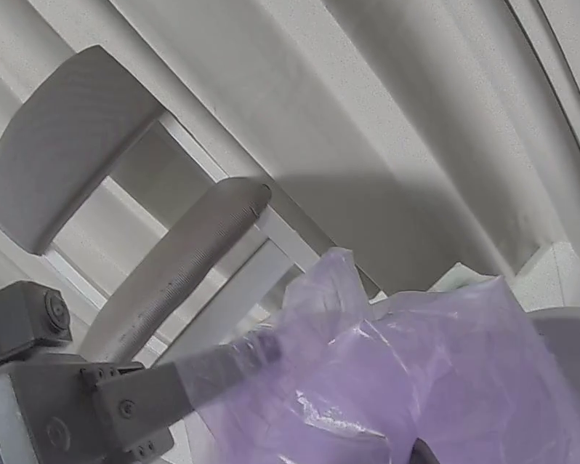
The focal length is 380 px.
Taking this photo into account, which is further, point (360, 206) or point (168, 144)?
point (168, 144)

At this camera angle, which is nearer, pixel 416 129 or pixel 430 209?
pixel 416 129

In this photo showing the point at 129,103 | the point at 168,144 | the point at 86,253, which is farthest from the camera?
the point at 86,253

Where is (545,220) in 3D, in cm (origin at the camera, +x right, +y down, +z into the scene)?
(41.5, -2.3, 52.2)

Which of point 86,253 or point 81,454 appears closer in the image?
point 81,454

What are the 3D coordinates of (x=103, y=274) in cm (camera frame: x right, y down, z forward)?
(-50.1, 10.8, 98.2)

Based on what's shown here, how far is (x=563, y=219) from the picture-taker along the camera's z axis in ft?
1.484

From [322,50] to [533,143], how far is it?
309mm

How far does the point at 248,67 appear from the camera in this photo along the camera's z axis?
1.773 feet

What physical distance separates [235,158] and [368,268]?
0.309m

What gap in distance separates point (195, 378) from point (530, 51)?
43.7 centimetres

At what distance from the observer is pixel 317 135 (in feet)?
1.914

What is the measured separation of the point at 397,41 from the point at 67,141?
1.949 feet

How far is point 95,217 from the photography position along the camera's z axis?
94.1 centimetres

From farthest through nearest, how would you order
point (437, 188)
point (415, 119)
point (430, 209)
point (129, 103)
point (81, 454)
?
point (129, 103)
point (430, 209)
point (437, 188)
point (415, 119)
point (81, 454)

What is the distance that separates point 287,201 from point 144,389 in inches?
20.11

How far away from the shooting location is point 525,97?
36.4 cm

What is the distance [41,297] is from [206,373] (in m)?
0.084

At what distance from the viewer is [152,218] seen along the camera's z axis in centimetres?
87.5

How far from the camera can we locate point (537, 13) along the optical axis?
30.6cm

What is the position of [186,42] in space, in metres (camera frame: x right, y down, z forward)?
(-0.159, -0.272, 0.523)

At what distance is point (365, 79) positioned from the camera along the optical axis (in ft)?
1.511

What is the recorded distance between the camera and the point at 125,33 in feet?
1.958
